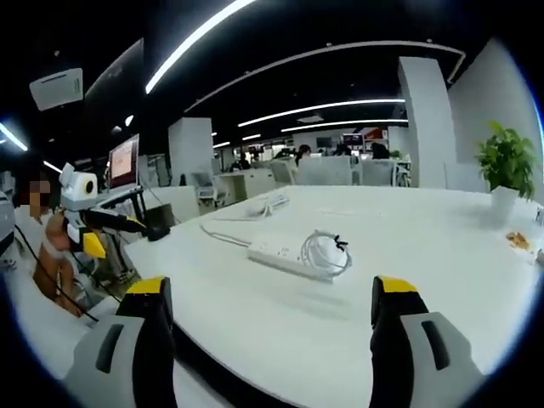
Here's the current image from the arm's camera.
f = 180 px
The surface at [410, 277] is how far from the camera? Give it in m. 0.226 m
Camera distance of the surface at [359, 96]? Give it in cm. 361.6 cm
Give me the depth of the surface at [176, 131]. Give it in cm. 428.2 cm
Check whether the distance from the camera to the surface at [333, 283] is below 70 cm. Yes
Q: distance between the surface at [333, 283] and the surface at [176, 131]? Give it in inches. 210.4 in
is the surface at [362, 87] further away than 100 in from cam Yes
